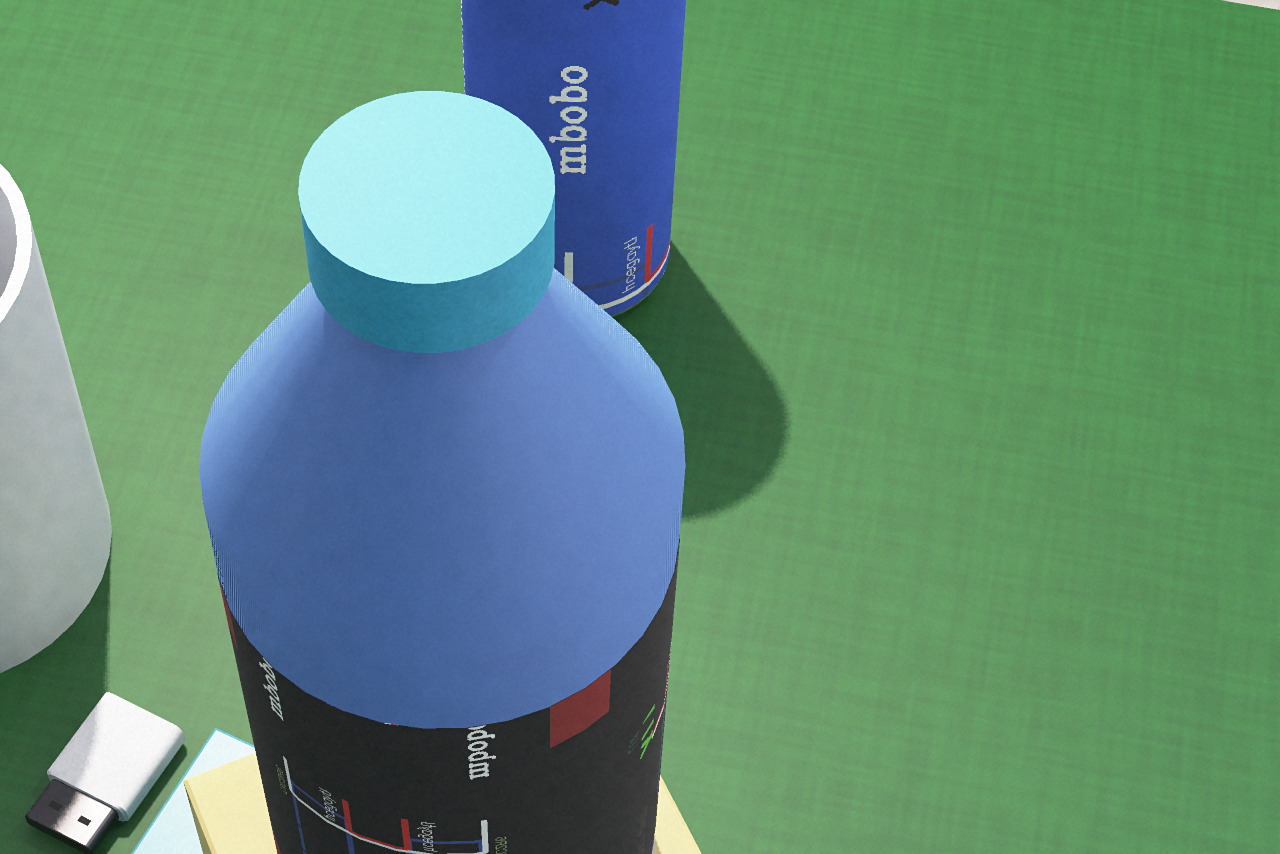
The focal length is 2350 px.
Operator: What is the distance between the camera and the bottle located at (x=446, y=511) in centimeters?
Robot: 29.2cm
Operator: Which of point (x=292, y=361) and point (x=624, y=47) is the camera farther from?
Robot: point (x=624, y=47)
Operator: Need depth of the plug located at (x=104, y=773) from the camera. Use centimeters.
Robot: 53.1cm
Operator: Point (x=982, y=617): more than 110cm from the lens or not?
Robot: no
